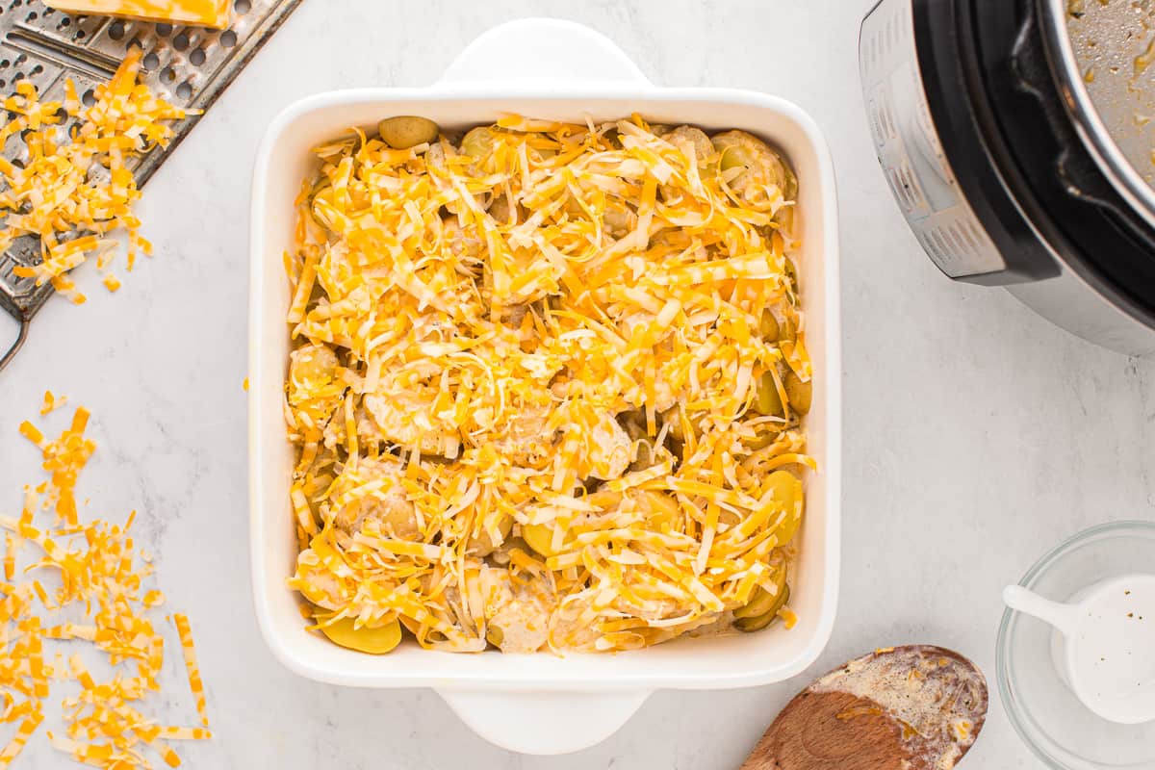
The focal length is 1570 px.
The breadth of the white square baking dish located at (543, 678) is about 9.1 inches.
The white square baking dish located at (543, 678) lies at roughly 23.9 inches from the camera.
